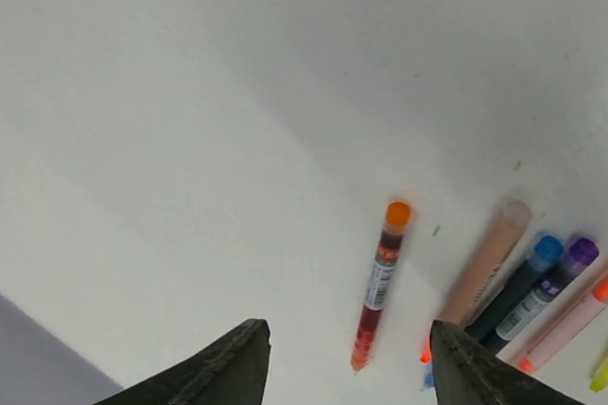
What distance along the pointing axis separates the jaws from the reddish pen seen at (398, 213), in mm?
61 millimetres

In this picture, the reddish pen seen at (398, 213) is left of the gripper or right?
Right

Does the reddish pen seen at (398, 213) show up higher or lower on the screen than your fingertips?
Higher

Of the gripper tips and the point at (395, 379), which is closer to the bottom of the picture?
The point at (395, 379)

